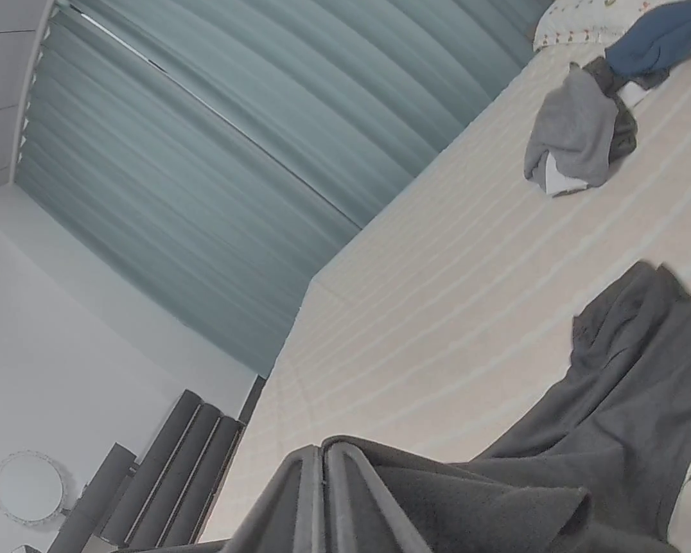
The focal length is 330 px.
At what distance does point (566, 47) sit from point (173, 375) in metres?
2.895

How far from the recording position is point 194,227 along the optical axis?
2045 millimetres

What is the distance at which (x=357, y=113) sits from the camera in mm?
1577

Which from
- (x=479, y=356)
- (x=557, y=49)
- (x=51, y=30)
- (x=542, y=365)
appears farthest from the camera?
(x=51, y=30)

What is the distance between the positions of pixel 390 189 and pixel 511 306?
54.46 inches

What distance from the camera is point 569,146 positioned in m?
0.470

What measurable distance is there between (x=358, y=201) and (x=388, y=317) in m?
1.166

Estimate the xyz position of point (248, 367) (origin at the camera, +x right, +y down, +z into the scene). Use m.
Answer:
(-0.825, 0.784, 2.730)

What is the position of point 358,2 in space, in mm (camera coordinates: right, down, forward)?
(85, -1283, 1292)

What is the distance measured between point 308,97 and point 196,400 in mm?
2197

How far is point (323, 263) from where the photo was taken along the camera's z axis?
206.2 centimetres

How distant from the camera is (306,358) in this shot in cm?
103.7

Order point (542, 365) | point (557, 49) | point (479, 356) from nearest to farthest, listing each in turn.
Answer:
1. point (542, 365)
2. point (479, 356)
3. point (557, 49)

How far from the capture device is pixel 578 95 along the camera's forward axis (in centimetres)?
45.4

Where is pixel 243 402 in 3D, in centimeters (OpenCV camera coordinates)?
(-82.8, 103.7, 254.4)

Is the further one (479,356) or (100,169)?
(100,169)

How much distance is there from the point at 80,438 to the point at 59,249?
147.4 cm

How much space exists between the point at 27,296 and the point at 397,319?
2.890m

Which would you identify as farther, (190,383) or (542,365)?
(190,383)

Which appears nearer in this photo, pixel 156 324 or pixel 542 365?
pixel 542 365

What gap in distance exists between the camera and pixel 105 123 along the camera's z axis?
1.711 m

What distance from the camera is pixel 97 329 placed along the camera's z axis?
2090 millimetres

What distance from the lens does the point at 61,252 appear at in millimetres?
2083
